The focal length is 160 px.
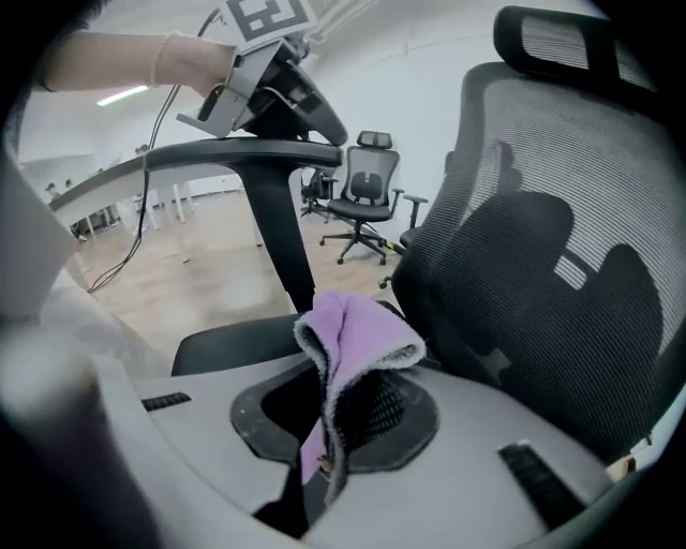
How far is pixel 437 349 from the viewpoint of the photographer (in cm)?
26.9

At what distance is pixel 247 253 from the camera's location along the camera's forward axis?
1314 millimetres

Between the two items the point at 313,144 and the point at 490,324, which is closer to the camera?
the point at 313,144

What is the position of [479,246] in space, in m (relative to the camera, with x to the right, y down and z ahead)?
(0.188, -0.037, 0.183)

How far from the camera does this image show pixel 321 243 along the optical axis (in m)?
1.582

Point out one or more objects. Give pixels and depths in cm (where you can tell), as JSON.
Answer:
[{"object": "black armrest", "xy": [242, 159], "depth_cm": 13.5}, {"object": "purple fleecy cloth", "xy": [353, 332]}]

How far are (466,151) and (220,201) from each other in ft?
14.098

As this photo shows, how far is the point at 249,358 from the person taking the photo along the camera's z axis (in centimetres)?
19.9

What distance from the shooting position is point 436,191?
1.113 metres

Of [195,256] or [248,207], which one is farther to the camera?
[248,207]

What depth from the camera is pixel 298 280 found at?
271 millimetres

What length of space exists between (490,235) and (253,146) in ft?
0.987

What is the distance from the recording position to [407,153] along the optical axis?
1201 millimetres

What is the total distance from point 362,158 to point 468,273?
1624mm

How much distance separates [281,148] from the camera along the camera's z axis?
0.452ft

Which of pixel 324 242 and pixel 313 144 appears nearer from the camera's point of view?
pixel 313 144

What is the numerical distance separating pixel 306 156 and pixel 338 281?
1011 millimetres

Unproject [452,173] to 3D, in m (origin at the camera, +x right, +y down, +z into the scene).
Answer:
(0.175, -0.159, 0.205)
